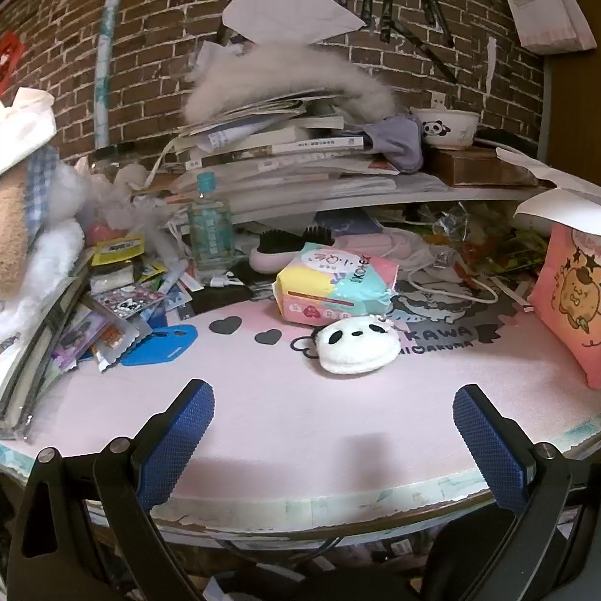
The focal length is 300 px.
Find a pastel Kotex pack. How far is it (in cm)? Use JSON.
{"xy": [336, 285], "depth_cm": 22.2}
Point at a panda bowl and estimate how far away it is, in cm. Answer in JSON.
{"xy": [448, 127], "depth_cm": 35.9}
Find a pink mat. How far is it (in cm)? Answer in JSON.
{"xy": [282, 407], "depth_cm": 18.3}
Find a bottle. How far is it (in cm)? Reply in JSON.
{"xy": [208, 232], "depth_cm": 31.9}
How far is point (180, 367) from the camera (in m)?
0.204
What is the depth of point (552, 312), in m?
0.248
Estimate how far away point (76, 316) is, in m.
0.224
